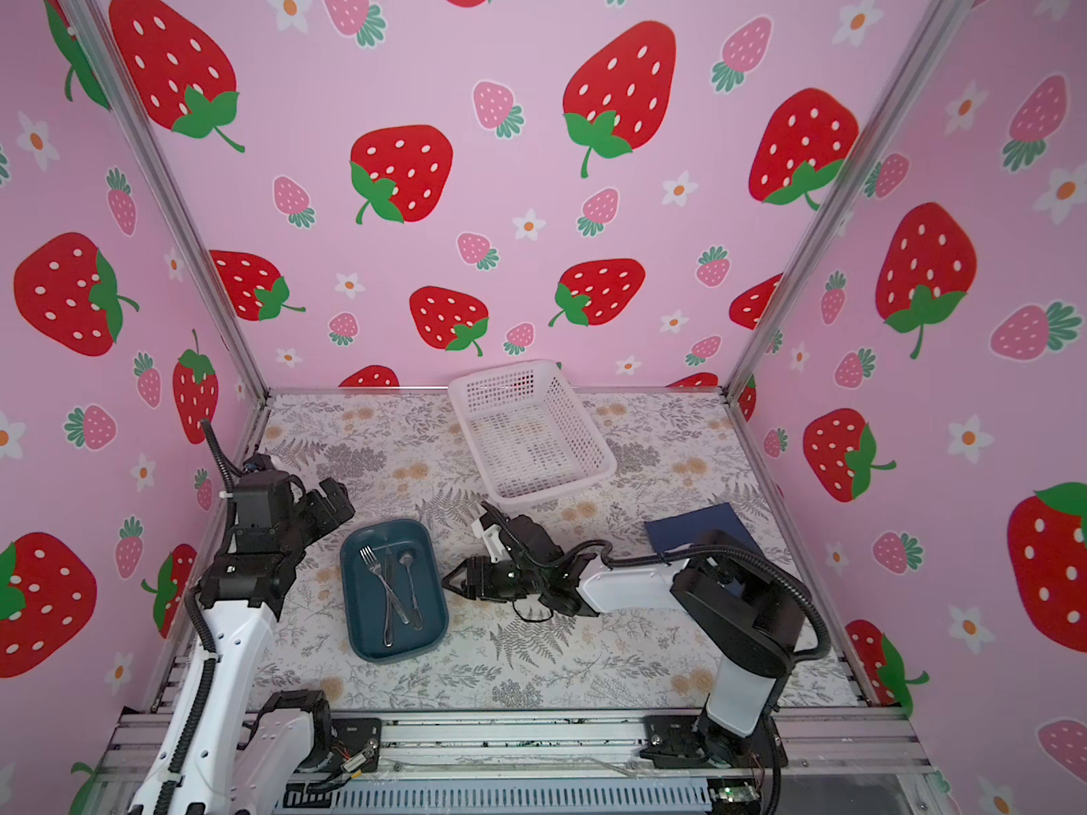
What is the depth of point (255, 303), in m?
1.090
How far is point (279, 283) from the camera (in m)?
1.055
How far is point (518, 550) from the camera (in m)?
0.697
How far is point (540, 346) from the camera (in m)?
1.185
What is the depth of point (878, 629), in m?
0.831
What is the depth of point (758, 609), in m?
0.491
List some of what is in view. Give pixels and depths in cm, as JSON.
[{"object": "white perforated plastic basket", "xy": [530, 439], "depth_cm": 113.8}]
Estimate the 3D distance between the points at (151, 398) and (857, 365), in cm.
124.1
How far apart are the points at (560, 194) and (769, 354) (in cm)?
62.6
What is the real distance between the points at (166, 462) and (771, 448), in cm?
125.4
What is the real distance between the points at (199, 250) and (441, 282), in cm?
47.6
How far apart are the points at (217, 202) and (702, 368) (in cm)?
112.1
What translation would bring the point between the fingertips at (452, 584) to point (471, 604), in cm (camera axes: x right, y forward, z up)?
3.3, 2.9, -4.4
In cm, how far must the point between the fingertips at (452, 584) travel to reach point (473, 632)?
9.3
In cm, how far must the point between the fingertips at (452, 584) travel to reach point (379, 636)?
15.4
